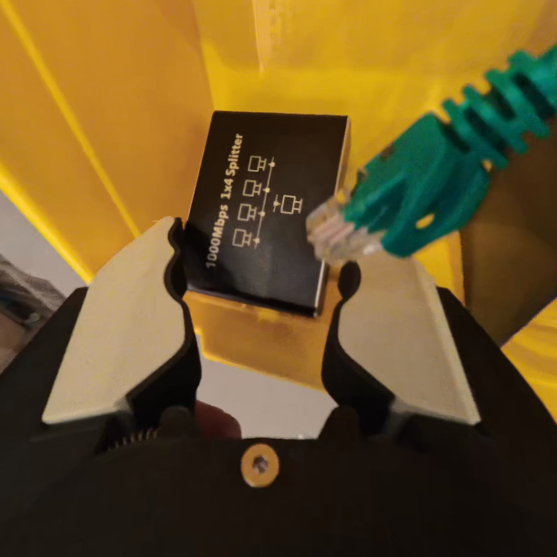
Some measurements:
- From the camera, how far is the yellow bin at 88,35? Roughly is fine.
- The depth is 8 cm.
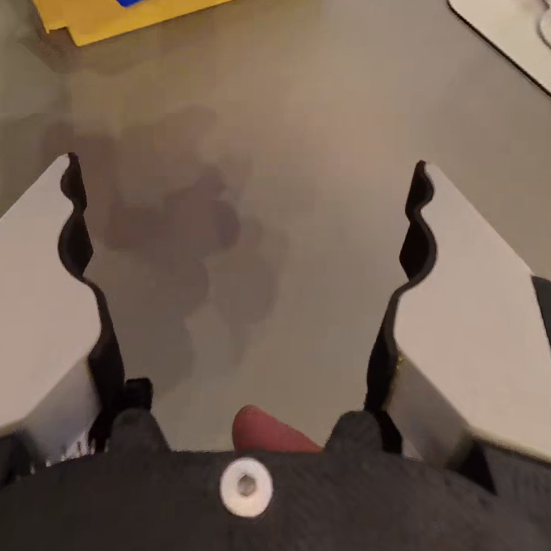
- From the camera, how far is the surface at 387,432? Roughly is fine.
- The depth is 24 cm.
